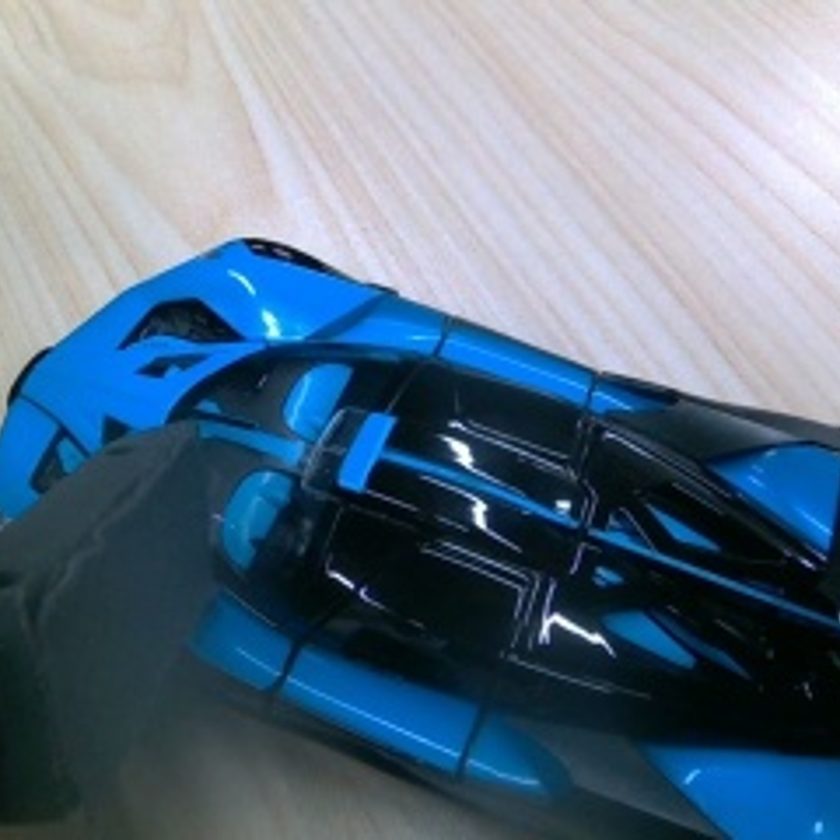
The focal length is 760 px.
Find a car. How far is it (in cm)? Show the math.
Pixel: (519, 544)
Edge pixels: (426, 776), (563, 361)
Span in pixels = √((563 - 426)² + (776 - 361)²) = 437 px
True span ≈ 6.0 cm
Distance = focal length × true span / span in pixels = 760 × 6.0 / 437 = 10.4 cm
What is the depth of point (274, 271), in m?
0.124
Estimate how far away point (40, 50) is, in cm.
18.7
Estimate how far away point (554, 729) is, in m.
0.092
